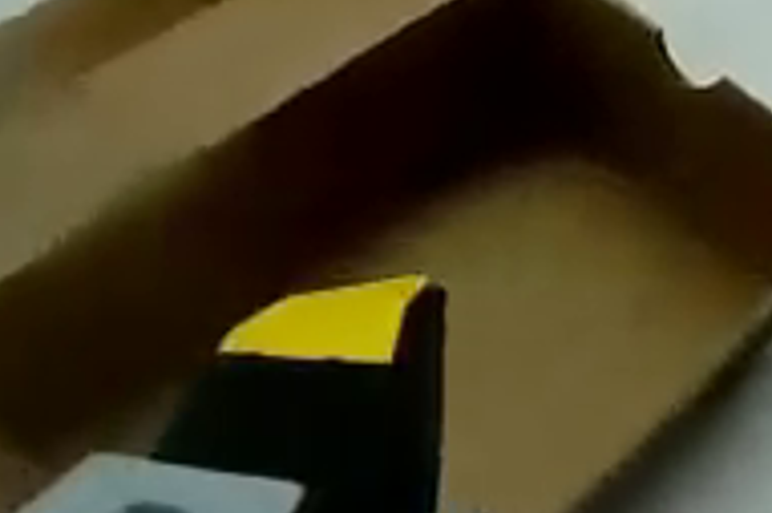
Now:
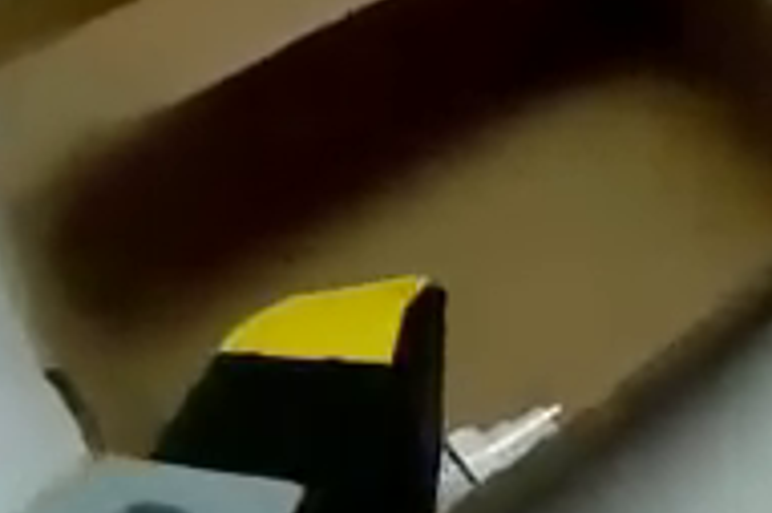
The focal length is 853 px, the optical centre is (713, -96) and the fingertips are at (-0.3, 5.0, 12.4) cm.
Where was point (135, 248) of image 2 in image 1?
[44, 376]
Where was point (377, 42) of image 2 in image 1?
[274, 150]
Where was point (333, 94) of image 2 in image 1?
[234, 207]
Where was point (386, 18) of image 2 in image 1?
[280, 125]
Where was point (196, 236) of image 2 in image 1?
[104, 360]
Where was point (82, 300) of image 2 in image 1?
out of view
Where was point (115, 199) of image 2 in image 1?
[20, 328]
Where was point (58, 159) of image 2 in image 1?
out of view
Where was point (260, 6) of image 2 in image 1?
[156, 113]
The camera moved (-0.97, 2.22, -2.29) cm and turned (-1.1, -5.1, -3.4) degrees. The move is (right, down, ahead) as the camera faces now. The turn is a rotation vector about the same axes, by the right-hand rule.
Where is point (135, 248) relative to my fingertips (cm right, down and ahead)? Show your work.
Same point in image 1: (44, 376)
Lens distortion: too large to triangulate
Depth ~ 23.6 cm
Right of the camera ~ -20.8 cm
Down from the camera ~ 12.3 cm
Offset = (right, down, depth) - fingertips = (-20.8, 12.3, 23.6) - (-0.3, 5.0, 12.4) = (-20.5, 7.3, 11.2) cm
Between the fingers? no
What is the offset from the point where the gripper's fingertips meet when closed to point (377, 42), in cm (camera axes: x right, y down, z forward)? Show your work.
Same point in image 1: (274, 150)
Lens distortion: too large to triangulate
Depth ~ 29.0 cm
Right of the camera ~ -12.2 cm
Down from the camera ~ 5.0 cm
Offset = (right, down, depth) - fingertips = (-12.2, 5.0, 29.0) - (-0.3, 5.0, 12.4) = (-11.9, 0.0, 16.6) cm
Between the fingers? no
